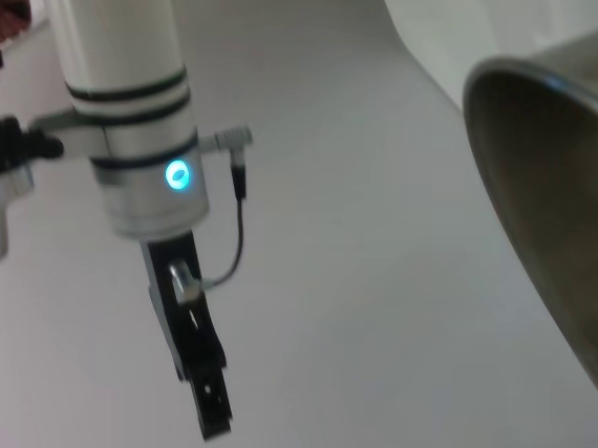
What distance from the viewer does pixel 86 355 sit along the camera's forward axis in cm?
49.8

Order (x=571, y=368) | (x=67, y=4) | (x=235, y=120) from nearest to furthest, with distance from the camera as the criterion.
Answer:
(x=67, y=4) < (x=571, y=368) < (x=235, y=120)

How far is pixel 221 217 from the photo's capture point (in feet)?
1.77

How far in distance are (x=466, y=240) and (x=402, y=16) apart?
0.720 ft

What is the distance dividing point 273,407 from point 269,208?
167 millimetres

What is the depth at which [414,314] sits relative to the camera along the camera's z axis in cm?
48.0

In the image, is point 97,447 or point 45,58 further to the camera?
point 45,58

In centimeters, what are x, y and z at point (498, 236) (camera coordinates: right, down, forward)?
(15.7, 1.0, 50.6)

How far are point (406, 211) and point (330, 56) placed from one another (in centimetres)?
17.5

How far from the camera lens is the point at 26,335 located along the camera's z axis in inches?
20.16

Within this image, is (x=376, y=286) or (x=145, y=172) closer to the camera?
(x=145, y=172)

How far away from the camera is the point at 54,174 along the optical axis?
0.57 m

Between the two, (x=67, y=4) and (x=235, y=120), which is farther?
(x=235, y=120)

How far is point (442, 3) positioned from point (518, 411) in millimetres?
320

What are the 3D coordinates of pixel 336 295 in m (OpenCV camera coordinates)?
(0.029, 0.055, 0.494)

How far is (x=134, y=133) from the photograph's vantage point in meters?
0.23

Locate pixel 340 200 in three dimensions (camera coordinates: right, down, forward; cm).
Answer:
(3.5, -1.9, 53.3)

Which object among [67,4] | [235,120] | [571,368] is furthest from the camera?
[235,120]

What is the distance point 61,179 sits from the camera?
1.874 feet

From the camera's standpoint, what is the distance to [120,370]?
1.601 ft

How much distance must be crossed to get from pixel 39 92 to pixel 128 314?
24.0cm

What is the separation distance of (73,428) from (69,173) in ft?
0.74

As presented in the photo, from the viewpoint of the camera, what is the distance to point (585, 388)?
447mm
